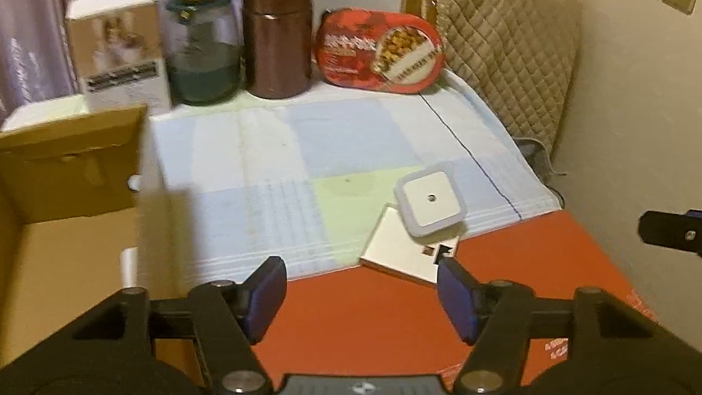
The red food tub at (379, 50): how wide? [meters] About 0.131 m across.
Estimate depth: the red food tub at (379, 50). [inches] Its depth is about 24.9 in.
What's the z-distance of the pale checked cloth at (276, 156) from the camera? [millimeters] Its depth is about 510 mm.
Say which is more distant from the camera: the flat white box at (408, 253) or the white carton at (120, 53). the white carton
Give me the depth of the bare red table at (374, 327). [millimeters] 337 mm from the camera.
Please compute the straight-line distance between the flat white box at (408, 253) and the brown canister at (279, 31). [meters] Somewhere around 0.369 m.
